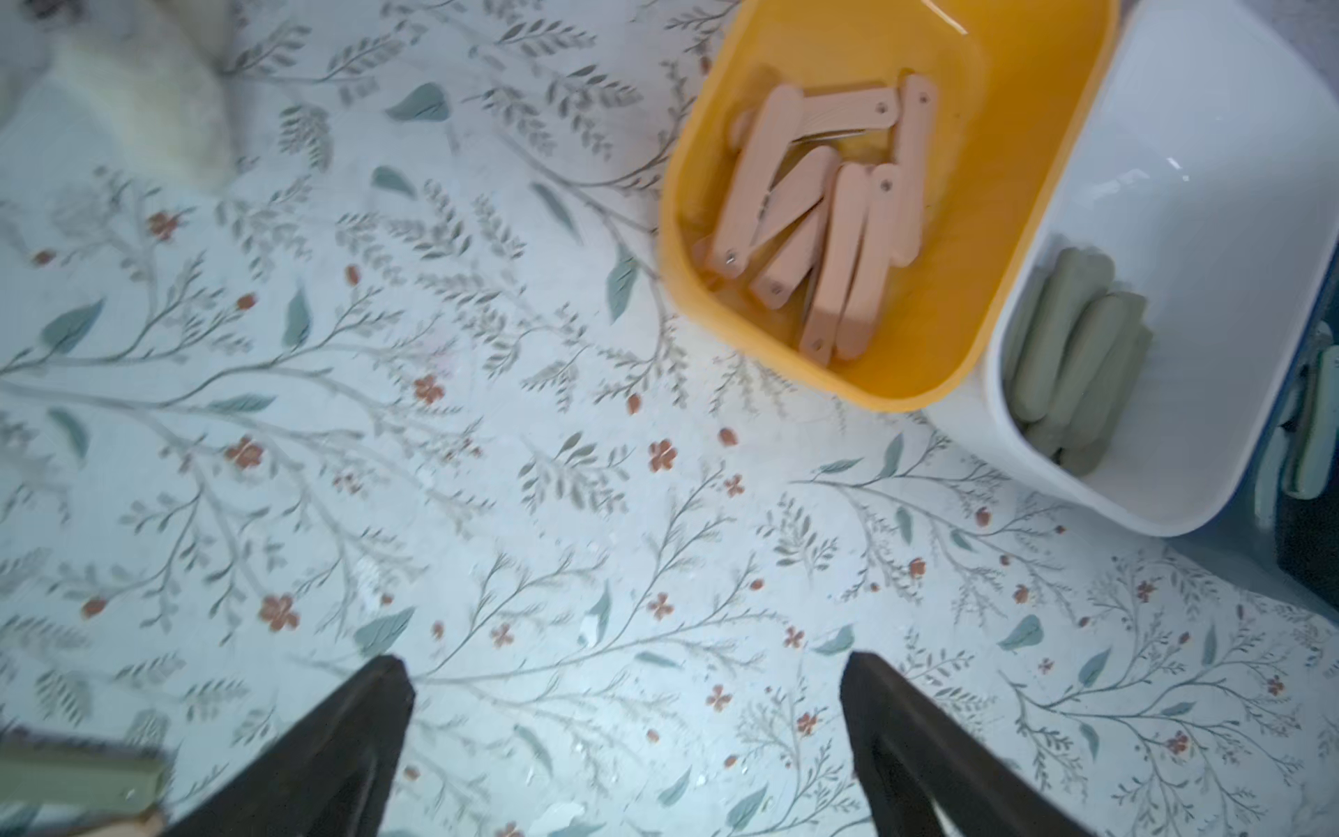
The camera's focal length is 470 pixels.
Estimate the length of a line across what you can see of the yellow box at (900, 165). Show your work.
Physical size: about 16.6 cm
Edges: (706, 80), (1037, 226)
Apparent size = sqrt((1037 - 706)^2 + (226 - 80)^2) = 362 px
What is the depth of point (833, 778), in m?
0.272
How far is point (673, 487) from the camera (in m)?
0.256
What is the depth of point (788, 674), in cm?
26.7
